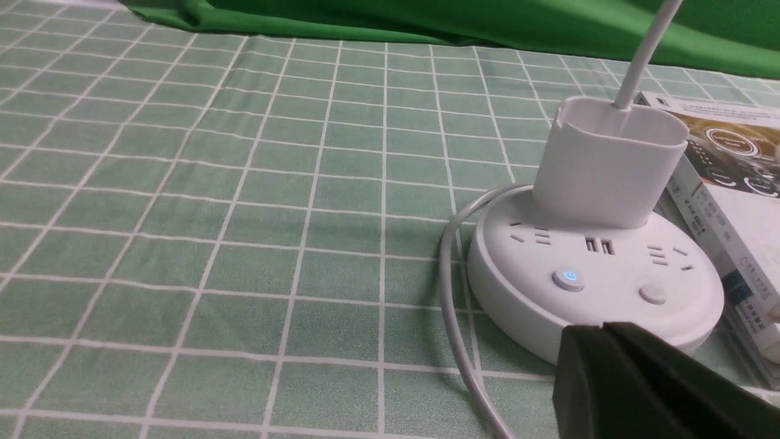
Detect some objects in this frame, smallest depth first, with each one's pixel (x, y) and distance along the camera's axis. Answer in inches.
- white round power strip: [536, 274]; 11.3 in
- white power adapter: [585, 244]; 12.3 in
- white cardboard box: [725, 185]; 14.3 in

